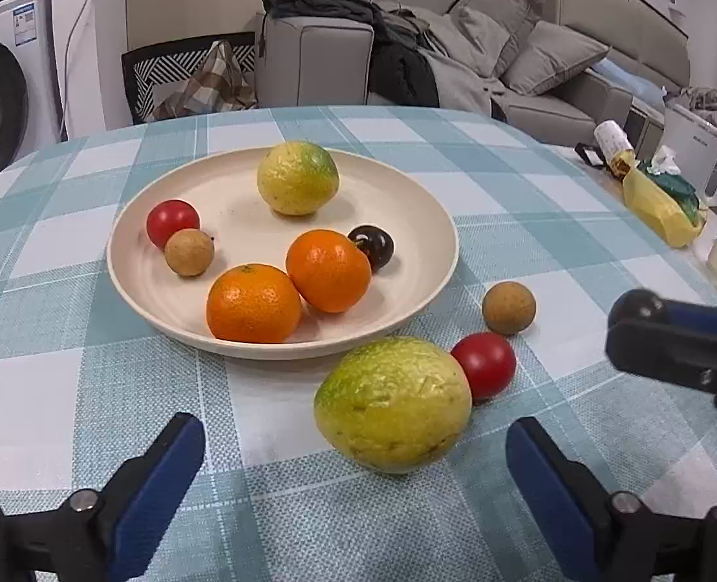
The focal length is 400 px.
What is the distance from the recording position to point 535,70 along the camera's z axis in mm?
1264

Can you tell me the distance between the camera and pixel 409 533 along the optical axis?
0.121 m

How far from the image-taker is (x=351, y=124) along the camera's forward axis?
1.391 ft

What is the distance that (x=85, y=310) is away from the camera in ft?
0.595

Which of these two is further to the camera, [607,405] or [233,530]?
[607,405]

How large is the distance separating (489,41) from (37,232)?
1.423 metres

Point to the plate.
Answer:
(434, 280)

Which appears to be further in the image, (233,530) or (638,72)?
(638,72)

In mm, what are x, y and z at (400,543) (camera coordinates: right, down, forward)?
(15, 88, 118)

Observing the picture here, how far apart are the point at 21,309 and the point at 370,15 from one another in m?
1.000

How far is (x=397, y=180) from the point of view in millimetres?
267

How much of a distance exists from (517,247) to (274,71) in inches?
42.01

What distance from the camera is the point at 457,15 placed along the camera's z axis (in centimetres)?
116.0

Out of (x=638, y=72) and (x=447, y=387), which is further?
(x=638, y=72)

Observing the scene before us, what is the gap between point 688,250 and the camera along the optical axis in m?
0.527

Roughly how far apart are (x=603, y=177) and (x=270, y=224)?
0.768m

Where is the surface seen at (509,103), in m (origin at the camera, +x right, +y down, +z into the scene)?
(0.489, -0.611, 1.123)

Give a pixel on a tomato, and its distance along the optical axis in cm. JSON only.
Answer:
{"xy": [483, 365], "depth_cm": 15.3}

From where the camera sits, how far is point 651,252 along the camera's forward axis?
300mm

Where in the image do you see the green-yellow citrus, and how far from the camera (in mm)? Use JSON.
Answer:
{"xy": [393, 404], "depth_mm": 112}
